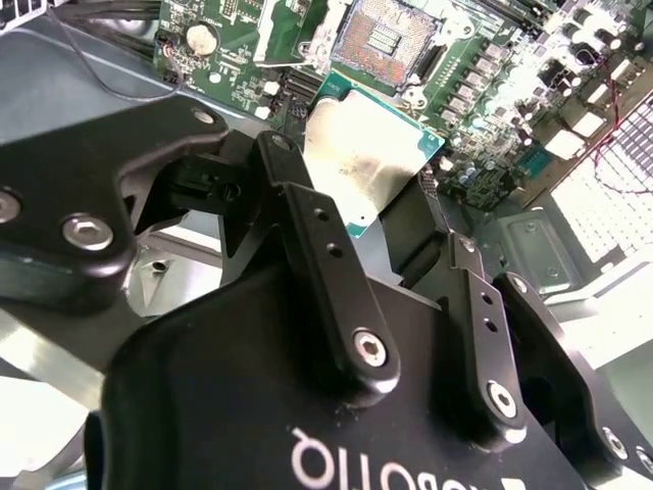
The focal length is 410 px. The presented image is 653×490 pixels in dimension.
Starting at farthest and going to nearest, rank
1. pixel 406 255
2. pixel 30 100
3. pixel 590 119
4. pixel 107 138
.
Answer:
1. pixel 590 119
2. pixel 30 100
3. pixel 406 255
4. pixel 107 138

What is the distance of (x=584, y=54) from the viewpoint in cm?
27.1

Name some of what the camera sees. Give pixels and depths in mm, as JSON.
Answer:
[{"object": "cpu", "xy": [366, 153], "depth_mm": 152}]

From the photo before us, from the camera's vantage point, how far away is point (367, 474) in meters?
0.061

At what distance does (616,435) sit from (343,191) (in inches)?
4.25

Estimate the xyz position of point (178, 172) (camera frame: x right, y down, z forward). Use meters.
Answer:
(-0.037, -0.018, 0.102)

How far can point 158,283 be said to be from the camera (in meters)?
0.418

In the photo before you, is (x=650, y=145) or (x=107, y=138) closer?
(x=107, y=138)

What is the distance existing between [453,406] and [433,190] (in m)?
0.091

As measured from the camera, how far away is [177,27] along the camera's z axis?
27.2 centimetres

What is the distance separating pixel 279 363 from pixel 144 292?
0.396 m

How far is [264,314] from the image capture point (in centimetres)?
7.4

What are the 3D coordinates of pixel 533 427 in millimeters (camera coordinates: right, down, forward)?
(43, 38, 83)

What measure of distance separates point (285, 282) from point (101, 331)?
33 millimetres

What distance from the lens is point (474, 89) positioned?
29.3 cm

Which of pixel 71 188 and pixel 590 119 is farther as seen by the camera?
pixel 590 119

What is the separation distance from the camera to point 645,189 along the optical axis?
0.252m

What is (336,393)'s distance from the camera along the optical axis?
0.066 metres
